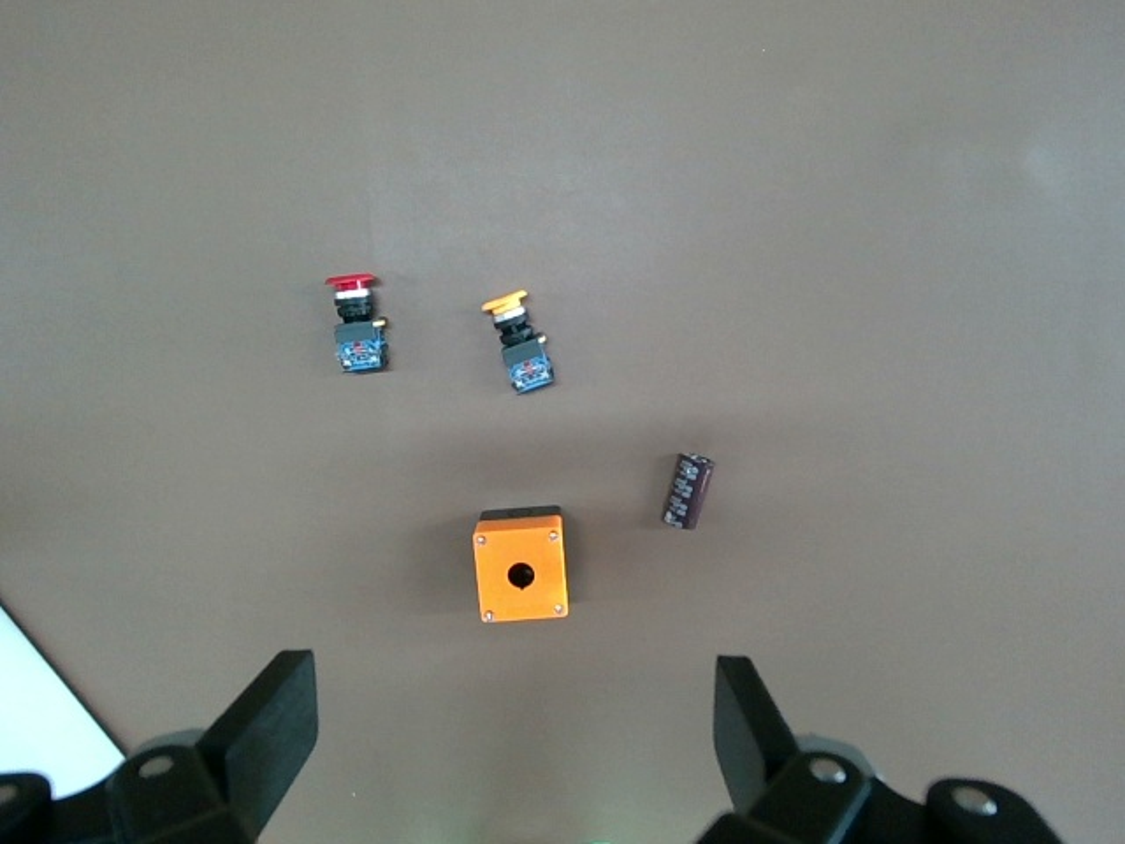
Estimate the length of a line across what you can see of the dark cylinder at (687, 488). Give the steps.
True span ≈ 6.6 cm
Edges: (677, 528), (697, 455)
Span in the image = √((697 - 677)² + (528 - 455)²) = 76 px
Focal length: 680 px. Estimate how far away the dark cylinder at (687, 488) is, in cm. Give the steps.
Depth = focal length · true span / span in the image = 680 · 6.6 / 76 = 59.1 cm
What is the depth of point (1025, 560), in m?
0.63
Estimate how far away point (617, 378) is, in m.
0.59
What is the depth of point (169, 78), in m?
0.54
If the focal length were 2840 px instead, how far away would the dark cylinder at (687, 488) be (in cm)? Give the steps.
Depth = focal length · true span / span in the image = 2840 · 6.6 / 76 = 246.6 cm
